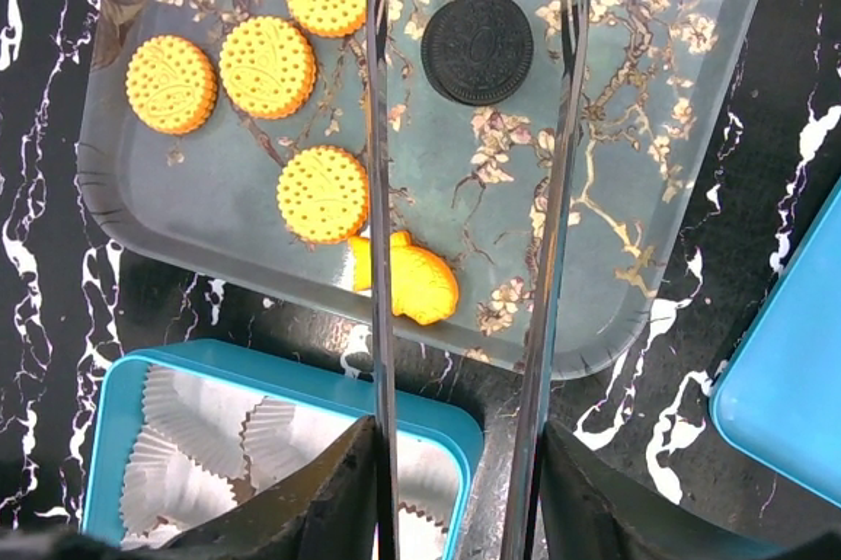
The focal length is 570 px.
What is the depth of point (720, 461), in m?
0.290
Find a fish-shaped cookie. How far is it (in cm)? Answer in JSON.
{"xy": [424, 282], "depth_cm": 27.7}
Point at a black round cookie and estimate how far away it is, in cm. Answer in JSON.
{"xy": [476, 40], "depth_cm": 25.0}
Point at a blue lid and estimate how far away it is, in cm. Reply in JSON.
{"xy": [821, 392], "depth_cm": 27.6}
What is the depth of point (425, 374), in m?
0.307
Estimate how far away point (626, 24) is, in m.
0.264
